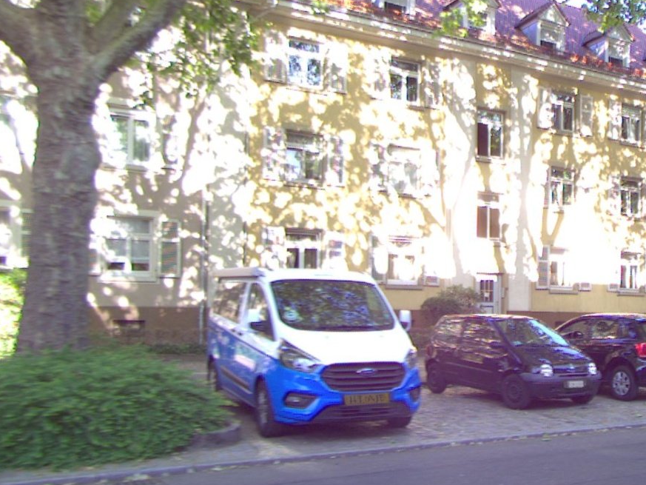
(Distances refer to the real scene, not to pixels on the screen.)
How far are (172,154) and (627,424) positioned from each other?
15.7 m

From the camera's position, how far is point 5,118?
20843mm

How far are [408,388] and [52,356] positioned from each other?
157 inches

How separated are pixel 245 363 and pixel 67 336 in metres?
2.09

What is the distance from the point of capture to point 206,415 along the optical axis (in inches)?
337

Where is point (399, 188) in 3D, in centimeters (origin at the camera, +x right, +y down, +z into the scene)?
(259, -175, 2454)

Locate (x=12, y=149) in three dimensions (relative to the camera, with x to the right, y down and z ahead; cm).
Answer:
(-770, -219, 2058)

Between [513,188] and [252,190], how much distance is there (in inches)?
371

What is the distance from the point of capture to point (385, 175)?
24.7m

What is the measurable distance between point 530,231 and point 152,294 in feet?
43.8

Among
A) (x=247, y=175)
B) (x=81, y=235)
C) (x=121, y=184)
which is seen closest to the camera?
(x=81, y=235)

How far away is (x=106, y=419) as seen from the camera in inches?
317

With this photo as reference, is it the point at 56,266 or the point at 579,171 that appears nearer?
the point at 56,266

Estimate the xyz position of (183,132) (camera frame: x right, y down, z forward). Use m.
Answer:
(-3.81, -2.96, 22.07)

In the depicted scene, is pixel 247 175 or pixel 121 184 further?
pixel 247 175

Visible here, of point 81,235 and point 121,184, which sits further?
point 121,184

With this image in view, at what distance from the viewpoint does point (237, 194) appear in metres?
22.4

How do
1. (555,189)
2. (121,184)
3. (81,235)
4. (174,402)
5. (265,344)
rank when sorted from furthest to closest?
(555,189) > (121,184) > (81,235) > (265,344) > (174,402)

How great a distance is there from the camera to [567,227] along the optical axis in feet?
88.1

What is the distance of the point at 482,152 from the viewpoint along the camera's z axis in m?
25.7

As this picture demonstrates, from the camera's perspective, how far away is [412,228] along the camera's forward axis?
24.6 metres

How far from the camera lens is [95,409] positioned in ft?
26.2

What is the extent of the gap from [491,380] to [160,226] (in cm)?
1264
